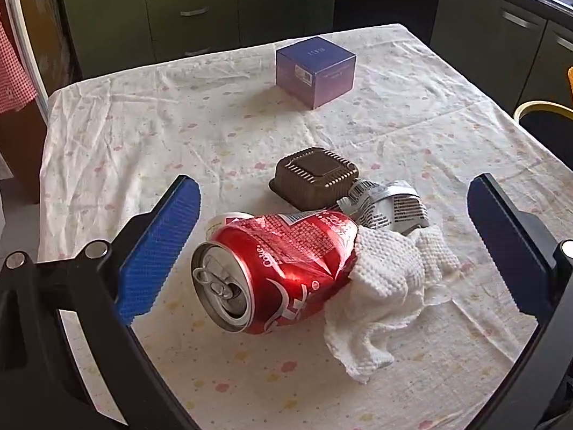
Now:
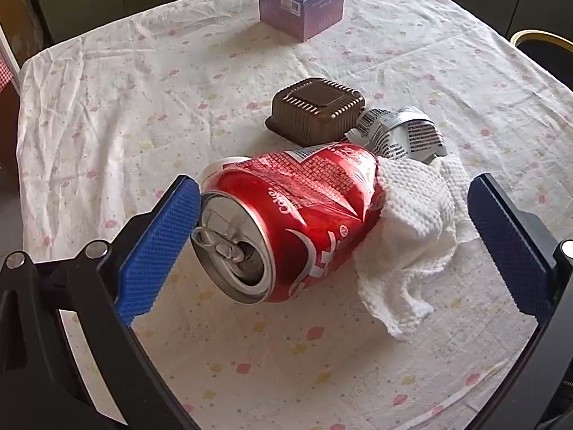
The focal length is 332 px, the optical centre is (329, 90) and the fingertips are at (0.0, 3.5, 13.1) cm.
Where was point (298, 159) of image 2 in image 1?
[288, 222]
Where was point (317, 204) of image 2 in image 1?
[297, 261]
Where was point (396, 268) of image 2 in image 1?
[364, 321]
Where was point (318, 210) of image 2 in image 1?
[297, 266]
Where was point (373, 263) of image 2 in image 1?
[342, 314]
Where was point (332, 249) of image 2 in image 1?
[303, 298]
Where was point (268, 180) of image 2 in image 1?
[258, 239]
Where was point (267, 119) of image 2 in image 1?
[270, 180]
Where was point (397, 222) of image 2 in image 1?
[362, 284]
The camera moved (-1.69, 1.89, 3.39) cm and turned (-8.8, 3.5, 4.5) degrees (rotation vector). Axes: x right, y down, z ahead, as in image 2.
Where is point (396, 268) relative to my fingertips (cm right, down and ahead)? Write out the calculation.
Match in image 1: (364, 321)
Lens distortion: large, but it mostly cancels out here
Corrected for the turn = (364, 321) rotated by (8.8, -3.5, -4.5) degrees = (356, 249)
Shift in x = 356 − 396 = -40 px
Pixels from centre = 356 − 329 = 27 px
Depth = (focal length × move right − pixels from centre × move ahead) ÷ shift = (332 × (-1.69) − 27 × 3.39) ÷ (-40) = (-561.08 − 91.53) ÷ (-40) = -652.61 ÷ (-40) = 16.3 cm
Right of the camera ≈ 3.8 cm
Down from the camera ≈ 10.0 cm
From the fingertips = (right, down, depth) − fingertips = (3.8, 10.0, 16.3) − (0.0, 3.5, 13.1) = (3.8, 6.5, 3.2) cm
Between the fingers? no
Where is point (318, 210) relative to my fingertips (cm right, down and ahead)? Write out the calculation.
Match in image 1: (297, 266)
Lens distortion: too large to triangulate
Depth by eye ≈ 13.8 cm
Right of the camera ≈ -0.5 cm
Down from the camera ≈ 5.3 cm
From the fingertips = (right, down, depth) − fingertips = (-0.5, 5.3, 13.8) − (0.0, 3.5, 13.1) = (-0.5, 1.8, 0.7) cm
Between the fingers? no
